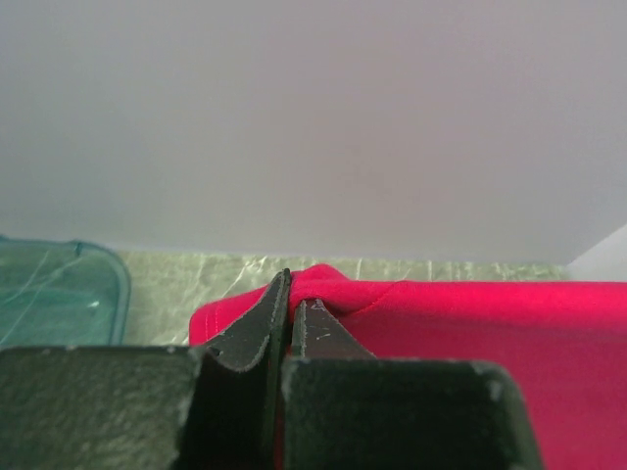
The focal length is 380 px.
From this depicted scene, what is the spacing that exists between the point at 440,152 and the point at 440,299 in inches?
17.32

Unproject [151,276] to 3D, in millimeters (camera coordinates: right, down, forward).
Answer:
(-250, 61, 595)

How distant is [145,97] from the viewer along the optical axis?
0.409m

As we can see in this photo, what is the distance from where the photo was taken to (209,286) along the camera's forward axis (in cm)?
60.9

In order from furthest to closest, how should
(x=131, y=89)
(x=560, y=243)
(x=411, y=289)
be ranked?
(x=560, y=243) → (x=131, y=89) → (x=411, y=289)

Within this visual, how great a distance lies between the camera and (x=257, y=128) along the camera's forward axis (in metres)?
0.461

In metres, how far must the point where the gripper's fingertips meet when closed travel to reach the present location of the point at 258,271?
0.507

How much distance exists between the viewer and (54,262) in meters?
0.564

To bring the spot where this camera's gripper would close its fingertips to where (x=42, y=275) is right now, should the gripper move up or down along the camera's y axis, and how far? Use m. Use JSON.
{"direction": "down", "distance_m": 0.038}

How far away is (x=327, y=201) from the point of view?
1.919 ft

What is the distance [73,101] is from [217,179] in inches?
7.25

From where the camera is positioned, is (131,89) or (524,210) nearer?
(131,89)

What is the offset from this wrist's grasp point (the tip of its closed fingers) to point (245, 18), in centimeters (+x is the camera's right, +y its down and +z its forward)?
(-5.7, -22.4, 20.8)

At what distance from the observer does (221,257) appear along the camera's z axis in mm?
646

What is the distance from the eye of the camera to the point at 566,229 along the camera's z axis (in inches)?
29.06

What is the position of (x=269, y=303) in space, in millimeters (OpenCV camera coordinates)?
(-12, 19, 111)

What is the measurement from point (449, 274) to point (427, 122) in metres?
0.366

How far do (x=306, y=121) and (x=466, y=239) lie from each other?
0.421 meters

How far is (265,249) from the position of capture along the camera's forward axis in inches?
26.13

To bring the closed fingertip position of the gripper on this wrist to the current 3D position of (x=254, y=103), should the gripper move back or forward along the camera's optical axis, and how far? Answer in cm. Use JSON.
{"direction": "forward", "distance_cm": 28.3}

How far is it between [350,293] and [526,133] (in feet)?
1.674

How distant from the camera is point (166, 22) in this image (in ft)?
1.152

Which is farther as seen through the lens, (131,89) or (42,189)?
(42,189)

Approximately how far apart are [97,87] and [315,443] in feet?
1.506

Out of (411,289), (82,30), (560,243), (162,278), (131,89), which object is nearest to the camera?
(411,289)

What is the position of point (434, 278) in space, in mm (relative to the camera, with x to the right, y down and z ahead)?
(235, 79, 737)

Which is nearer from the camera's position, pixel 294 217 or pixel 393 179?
pixel 393 179
